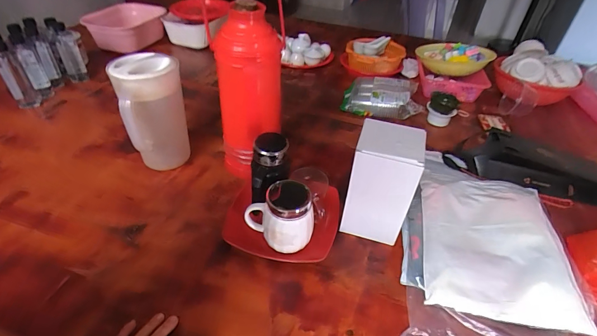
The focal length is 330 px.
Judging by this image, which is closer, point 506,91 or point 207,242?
point 207,242

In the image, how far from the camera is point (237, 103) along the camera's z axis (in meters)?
0.624

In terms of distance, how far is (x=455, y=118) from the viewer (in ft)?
3.379

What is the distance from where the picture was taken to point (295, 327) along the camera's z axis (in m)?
0.494

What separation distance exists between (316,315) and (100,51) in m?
1.281

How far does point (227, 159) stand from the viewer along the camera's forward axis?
746 millimetres

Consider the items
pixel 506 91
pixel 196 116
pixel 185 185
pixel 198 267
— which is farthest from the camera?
pixel 506 91

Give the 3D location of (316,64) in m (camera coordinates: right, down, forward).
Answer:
(0.069, -0.391, 1.249)

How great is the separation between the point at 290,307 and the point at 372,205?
0.729 ft

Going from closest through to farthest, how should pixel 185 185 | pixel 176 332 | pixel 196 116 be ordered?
pixel 176 332, pixel 185 185, pixel 196 116

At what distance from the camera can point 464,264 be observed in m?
0.543

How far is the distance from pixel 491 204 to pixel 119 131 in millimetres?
887

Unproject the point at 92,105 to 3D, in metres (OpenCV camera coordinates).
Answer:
(-0.622, -0.188, 0.994)

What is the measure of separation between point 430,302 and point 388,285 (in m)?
0.073

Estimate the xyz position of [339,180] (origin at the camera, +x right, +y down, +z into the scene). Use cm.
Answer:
(9.8, 3.0, 78.7)

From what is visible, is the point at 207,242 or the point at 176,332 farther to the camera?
the point at 207,242

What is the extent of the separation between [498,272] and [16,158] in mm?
1040

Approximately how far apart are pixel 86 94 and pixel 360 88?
86.4 cm

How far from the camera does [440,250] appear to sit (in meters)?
0.568

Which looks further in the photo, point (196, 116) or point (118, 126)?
point (196, 116)

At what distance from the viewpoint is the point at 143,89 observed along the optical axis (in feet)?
1.981

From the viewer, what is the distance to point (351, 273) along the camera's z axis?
573 millimetres

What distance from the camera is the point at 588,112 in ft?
3.432
